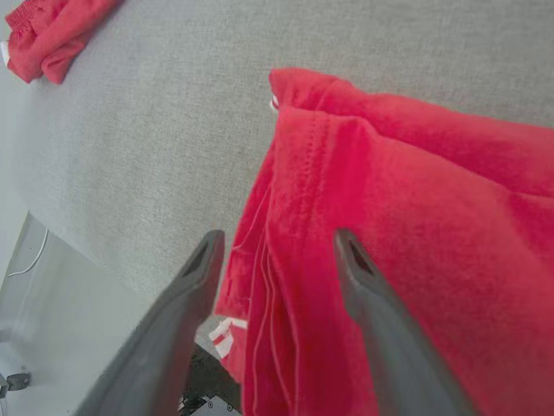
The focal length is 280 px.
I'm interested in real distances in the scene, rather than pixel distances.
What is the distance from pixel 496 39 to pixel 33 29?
0.439 m

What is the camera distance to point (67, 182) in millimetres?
293

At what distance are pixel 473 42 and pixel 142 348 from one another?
165 millimetres

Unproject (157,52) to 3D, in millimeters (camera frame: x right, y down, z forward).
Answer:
(-96, -126, 240)

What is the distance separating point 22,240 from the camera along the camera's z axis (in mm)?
983

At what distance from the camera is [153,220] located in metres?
0.212

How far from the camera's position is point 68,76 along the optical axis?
0.328 meters

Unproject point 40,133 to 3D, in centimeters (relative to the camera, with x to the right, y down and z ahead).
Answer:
(-28.1, -8.8, 34.5)

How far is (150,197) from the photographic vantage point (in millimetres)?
217

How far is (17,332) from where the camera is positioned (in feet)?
3.413

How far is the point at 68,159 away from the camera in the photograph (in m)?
0.297

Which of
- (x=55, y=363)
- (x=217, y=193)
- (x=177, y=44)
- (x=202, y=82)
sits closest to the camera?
(x=217, y=193)

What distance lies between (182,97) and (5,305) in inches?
55.79

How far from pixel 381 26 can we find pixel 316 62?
3.6cm

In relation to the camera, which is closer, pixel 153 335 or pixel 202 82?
pixel 153 335

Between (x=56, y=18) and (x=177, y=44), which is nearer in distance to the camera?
(x=177, y=44)

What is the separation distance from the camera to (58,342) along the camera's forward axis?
0.924m

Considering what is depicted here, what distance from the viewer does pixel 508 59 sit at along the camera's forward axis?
11.2 cm

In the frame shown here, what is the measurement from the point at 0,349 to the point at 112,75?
1.433 metres

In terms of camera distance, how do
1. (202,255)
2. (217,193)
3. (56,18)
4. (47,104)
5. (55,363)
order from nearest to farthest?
(202,255) < (217,193) < (56,18) < (47,104) < (55,363)

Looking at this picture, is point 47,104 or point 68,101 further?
point 47,104

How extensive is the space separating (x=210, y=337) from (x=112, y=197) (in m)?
0.155

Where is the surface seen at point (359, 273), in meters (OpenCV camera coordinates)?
(0.026, 0.020, 0.085)
